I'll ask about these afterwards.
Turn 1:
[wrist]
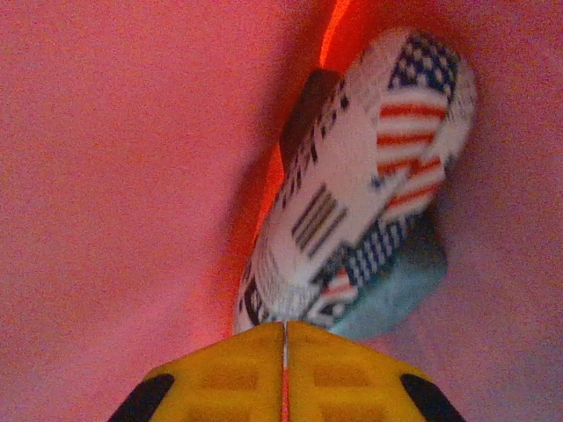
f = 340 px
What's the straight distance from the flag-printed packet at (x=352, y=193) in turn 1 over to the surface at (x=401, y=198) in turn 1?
0.015 metres
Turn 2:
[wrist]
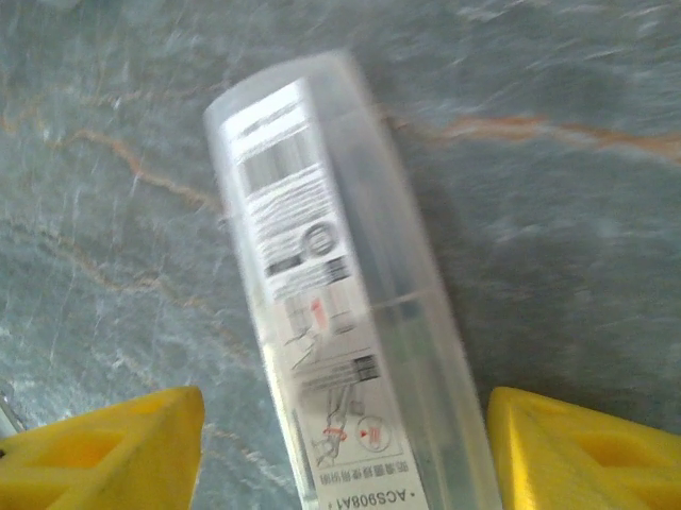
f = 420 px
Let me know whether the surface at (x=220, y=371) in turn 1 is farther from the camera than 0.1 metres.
nope
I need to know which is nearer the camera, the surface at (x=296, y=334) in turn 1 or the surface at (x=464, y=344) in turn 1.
the surface at (x=296, y=334) in turn 1
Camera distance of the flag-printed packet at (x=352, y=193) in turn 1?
0.109 metres
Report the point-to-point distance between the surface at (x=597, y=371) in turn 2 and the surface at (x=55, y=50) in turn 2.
0.218 metres
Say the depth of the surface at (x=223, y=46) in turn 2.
0.135 metres
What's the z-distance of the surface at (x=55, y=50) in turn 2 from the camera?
0.168 metres
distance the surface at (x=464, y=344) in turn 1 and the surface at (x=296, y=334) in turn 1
0.078 metres
